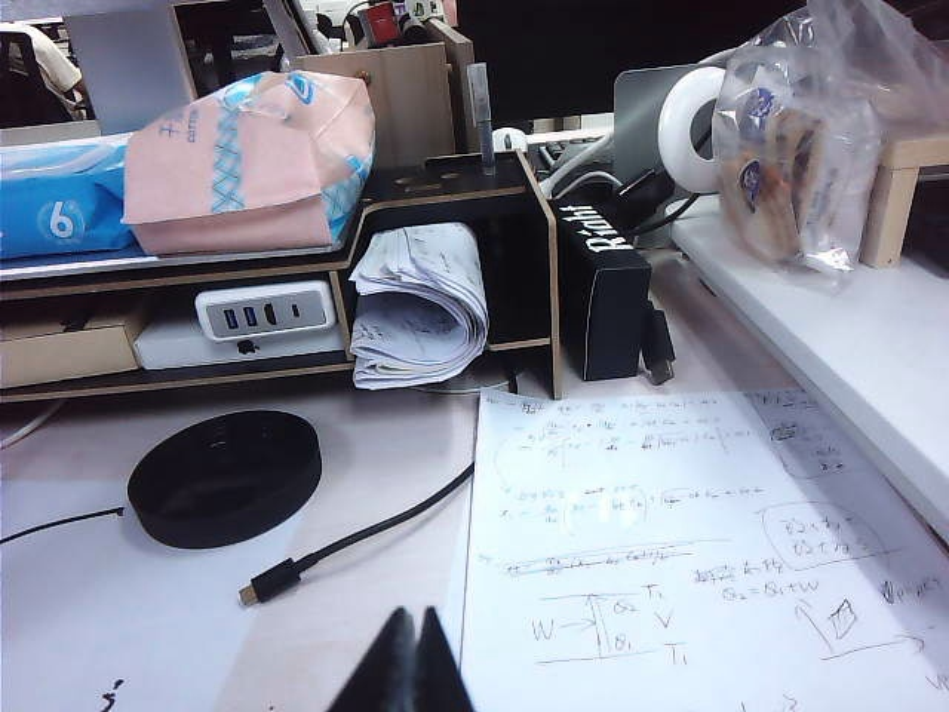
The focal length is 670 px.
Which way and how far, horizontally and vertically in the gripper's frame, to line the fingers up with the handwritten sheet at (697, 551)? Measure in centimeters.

Right: 10.4 cm, then down: 15.7 cm

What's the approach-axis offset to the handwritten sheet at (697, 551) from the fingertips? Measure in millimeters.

Approx. 157 mm

